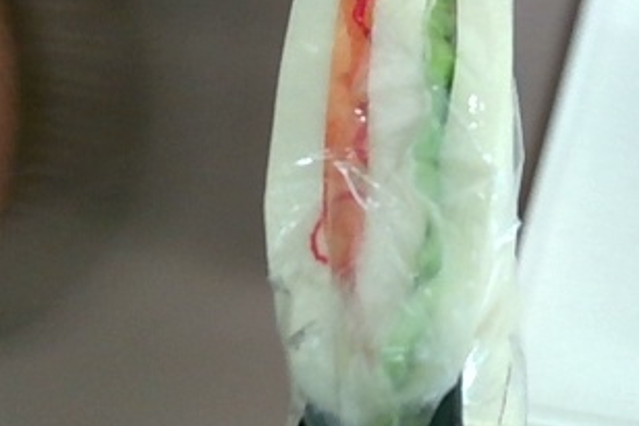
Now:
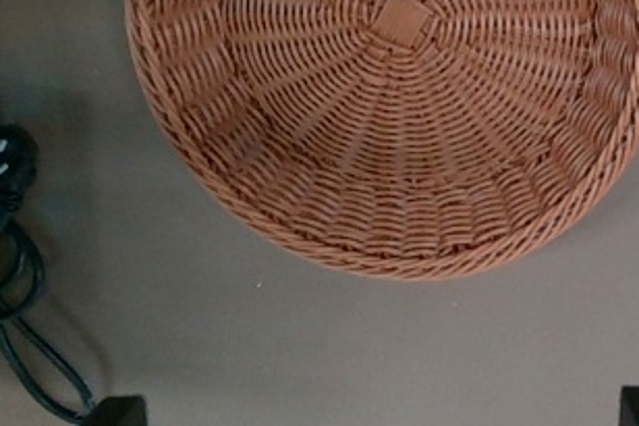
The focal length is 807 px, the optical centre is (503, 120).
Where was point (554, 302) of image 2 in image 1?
out of view
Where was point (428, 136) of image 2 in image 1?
out of view
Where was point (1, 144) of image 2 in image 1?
out of view
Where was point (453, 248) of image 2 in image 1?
out of view
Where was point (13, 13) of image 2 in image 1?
out of view
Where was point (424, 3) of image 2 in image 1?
out of view
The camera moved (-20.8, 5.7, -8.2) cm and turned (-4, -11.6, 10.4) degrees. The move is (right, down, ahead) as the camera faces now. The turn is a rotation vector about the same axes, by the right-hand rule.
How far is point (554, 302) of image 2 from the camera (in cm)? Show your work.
In image 1: out of view, so can't triangulate
Estimated depth: about 53.4 cm
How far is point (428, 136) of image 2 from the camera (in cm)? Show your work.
In image 1: out of view, so can't triangulate
Estimated depth: about 49.1 cm
